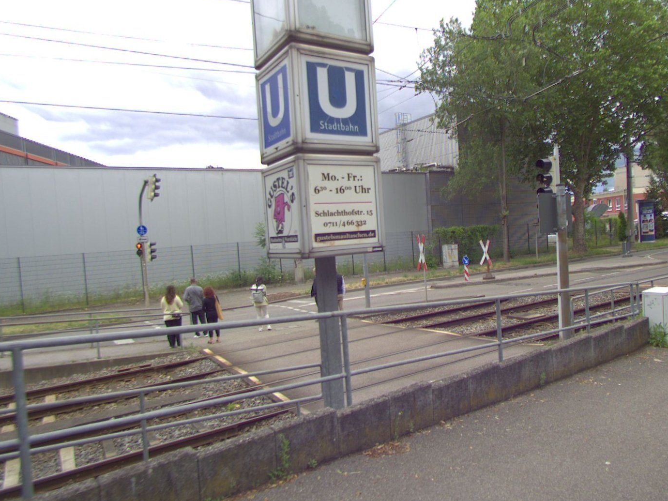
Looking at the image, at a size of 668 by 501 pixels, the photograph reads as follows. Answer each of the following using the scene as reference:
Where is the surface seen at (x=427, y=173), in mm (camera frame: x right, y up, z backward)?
(7445, 5931, -37979)

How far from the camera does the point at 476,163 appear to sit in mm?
33687

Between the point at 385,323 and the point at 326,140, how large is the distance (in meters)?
10.5

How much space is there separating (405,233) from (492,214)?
9300 mm

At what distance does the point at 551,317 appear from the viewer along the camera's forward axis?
43.6 feet

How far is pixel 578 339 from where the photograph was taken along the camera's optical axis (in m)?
9.79

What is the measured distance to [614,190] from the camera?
73.2 meters

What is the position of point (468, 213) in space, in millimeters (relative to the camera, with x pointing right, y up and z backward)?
(11243, 3018, -39654)

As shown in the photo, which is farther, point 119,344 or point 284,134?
point 119,344

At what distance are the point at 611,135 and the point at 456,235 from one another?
15.7 metres

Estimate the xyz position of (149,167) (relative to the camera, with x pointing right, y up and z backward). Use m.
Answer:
(-10.46, 4.54, -28.01)

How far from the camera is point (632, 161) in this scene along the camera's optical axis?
41.1 m

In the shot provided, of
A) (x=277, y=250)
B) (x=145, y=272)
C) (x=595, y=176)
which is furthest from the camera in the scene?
(x=595, y=176)

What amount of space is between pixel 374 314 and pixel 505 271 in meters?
13.2

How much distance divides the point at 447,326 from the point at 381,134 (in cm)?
972

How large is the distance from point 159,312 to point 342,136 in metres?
9.89

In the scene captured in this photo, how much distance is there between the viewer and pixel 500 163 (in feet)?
107

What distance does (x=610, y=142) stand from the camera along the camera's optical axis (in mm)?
40129

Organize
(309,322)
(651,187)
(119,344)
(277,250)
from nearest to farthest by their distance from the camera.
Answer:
(277,250) → (119,344) → (309,322) → (651,187)

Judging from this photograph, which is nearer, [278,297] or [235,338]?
[235,338]

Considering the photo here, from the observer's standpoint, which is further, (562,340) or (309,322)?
(309,322)

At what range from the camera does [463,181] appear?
3339cm

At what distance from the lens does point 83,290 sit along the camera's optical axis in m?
26.3
